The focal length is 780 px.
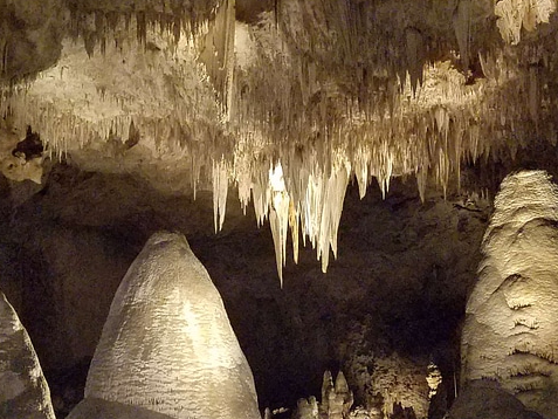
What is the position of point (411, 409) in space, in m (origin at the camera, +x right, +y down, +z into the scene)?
(3.28, 4.96, 19.32)

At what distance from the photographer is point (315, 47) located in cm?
1049

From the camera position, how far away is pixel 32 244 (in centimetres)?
1898

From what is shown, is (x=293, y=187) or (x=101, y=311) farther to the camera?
(x=101, y=311)

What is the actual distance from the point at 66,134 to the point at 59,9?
157 inches

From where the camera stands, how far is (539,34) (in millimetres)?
11024

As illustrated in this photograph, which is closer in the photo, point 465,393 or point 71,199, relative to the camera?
point 465,393

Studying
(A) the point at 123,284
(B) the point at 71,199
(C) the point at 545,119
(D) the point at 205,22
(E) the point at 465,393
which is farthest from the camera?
(B) the point at 71,199

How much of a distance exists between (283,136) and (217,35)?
10.9ft

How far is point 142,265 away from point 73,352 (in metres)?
13.1

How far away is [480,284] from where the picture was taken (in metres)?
12.0

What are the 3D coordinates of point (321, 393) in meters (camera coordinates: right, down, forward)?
(1.10, 4.85, 20.37)

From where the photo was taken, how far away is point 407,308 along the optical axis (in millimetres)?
21212

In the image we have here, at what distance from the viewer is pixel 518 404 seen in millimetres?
10875

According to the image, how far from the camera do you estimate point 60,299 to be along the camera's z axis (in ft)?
63.3

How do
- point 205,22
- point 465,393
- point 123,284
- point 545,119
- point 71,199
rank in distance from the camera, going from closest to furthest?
point 123,284
point 205,22
point 465,393
point 545,119
point 71,199

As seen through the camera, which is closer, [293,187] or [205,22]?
[205,22]

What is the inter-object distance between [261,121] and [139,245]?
914 cm

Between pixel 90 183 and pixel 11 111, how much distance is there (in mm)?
5530

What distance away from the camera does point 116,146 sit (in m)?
15.4

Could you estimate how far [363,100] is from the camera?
12.1 meters

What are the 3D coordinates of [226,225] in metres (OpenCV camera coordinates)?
(-1.36, 0.41, 20.03)

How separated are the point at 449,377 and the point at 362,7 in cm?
1228
